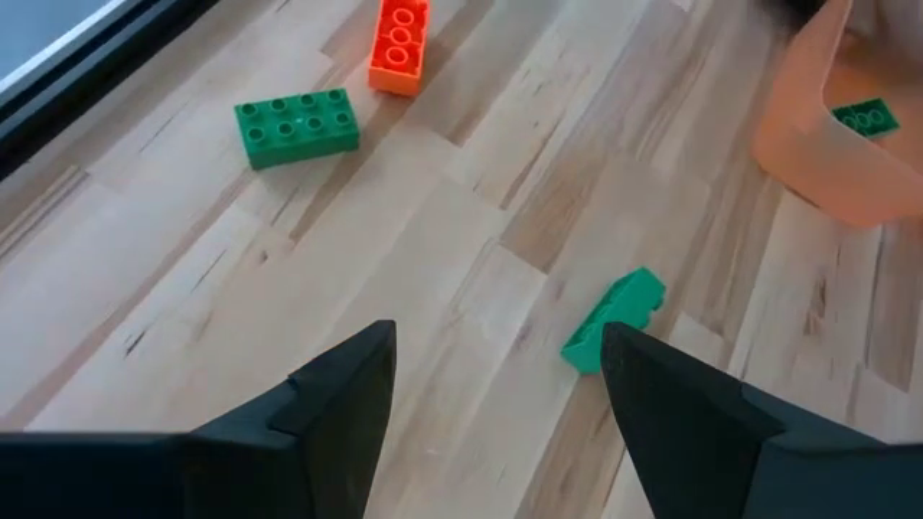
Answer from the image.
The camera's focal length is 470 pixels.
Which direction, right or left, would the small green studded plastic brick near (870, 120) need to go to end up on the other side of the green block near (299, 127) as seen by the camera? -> left
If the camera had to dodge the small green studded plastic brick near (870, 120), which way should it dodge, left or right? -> left
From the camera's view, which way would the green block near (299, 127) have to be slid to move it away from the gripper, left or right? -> left
